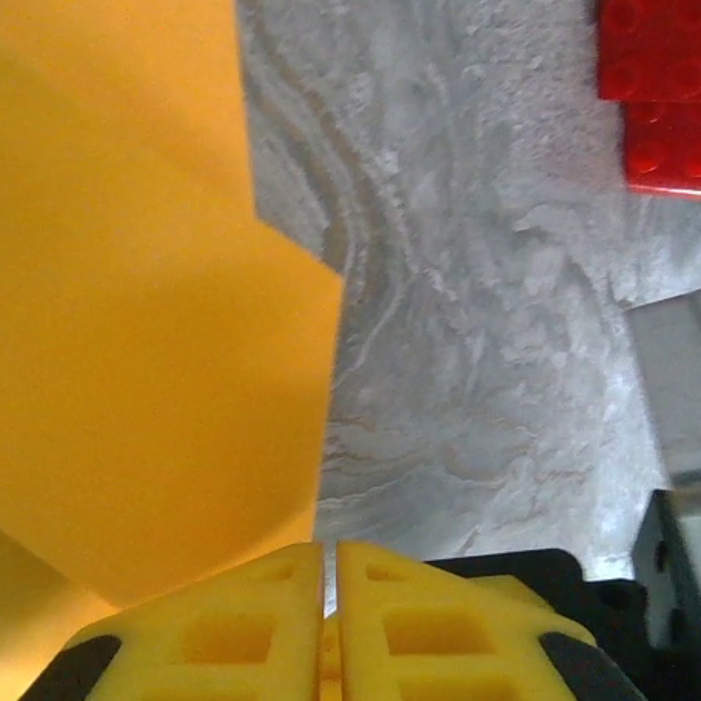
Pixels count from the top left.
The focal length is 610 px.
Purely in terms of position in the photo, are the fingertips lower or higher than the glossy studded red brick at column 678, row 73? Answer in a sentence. The fingertips are lower in the photo.
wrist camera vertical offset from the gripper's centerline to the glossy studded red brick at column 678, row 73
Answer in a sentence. Offset is 69 mm up.
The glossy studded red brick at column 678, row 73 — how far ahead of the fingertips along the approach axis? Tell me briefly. Close to 98 mm.
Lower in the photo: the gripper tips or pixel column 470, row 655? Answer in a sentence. Pixel column 470, row 655 is lower in the photo.
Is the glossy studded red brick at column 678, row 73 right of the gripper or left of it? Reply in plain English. Right for the glossy studded red brick at column 678, row 73.
